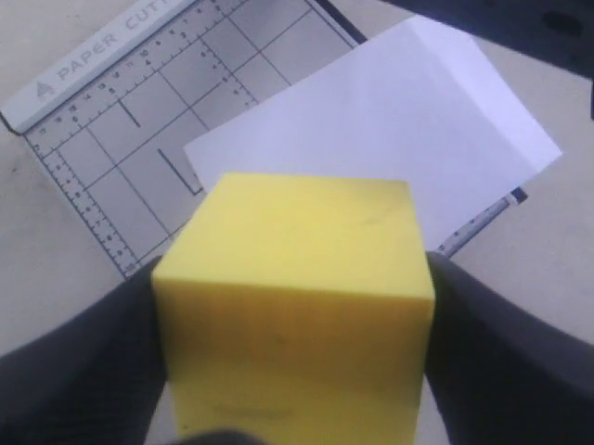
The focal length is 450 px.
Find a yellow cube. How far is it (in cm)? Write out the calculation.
Location: (293, 287)
Opposite edges: (157, 304), (432, 316)
Span in pixels = sqrt((432 - 157)^2 + (316 - 304)^2) = 275 px
Physical span: about 6.1 cm
Depth = focal length * physical span / span in pixels = 450 * 6.1 / 275 = 10.0 cm
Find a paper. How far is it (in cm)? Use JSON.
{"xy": [415, 108], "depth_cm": 24.2}
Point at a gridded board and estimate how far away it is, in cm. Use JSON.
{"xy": [109, 146], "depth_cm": 25.2}
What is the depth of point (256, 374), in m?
0.106
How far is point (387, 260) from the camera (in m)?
0.105
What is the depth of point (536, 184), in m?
0.264
